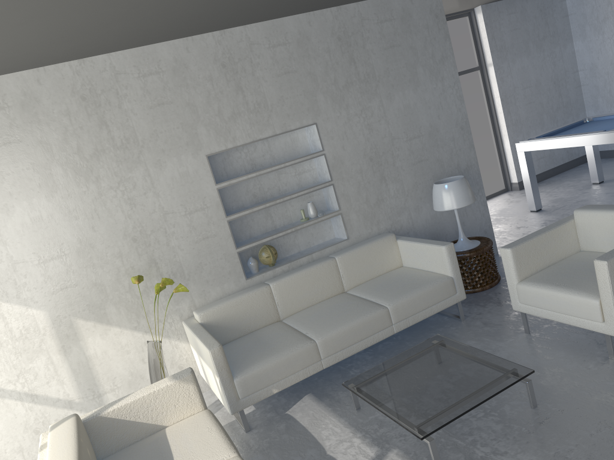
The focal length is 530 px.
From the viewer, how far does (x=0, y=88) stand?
332cm

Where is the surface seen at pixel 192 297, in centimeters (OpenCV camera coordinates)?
(-84, 50, 390)

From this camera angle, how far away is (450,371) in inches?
115

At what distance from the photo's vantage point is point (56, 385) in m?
3.55

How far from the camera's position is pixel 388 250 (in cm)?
429

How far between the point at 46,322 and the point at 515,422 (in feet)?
9.54

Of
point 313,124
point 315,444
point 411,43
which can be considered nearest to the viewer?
point 315,444

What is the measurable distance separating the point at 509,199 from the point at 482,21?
2.34m

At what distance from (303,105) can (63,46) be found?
1.76 metres

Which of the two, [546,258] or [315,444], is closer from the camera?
[315,444]

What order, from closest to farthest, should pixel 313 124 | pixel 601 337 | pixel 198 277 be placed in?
1. pixel 601 337
2. pixel 198 277
3. pixel 313 124

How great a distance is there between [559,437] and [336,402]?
131 cm

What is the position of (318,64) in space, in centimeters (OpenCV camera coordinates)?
(9, -131, 419)

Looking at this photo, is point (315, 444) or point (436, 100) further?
point (436, 100)

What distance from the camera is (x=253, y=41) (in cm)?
396

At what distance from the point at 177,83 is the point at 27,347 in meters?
2.04

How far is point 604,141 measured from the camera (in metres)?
5.04

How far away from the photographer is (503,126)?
720 cm

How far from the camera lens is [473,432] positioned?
105 inches

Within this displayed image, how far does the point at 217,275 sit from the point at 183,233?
0.41 m

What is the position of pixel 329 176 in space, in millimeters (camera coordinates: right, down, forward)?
(182, -435, 4306)

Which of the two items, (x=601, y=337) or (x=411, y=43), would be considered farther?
(x=411, y=43)

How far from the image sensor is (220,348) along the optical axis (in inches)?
124
